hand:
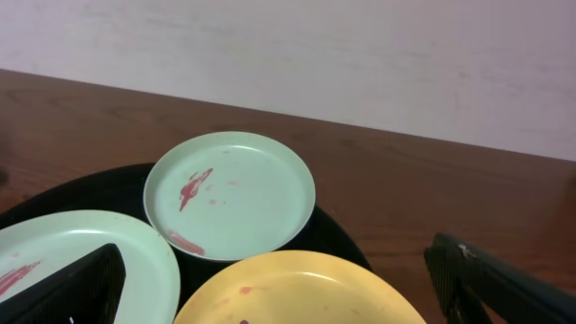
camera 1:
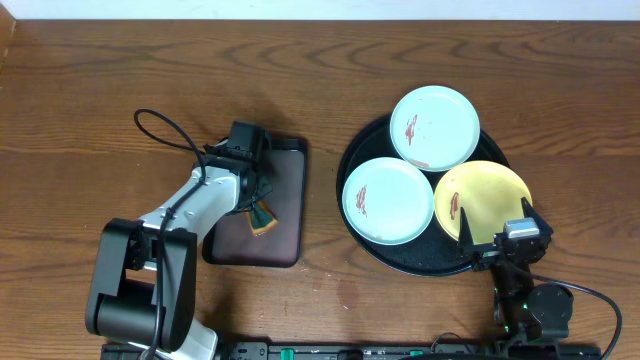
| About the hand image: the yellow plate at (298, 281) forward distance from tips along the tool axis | 12.5 centimeters |
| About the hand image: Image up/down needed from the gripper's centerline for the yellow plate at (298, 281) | Down |
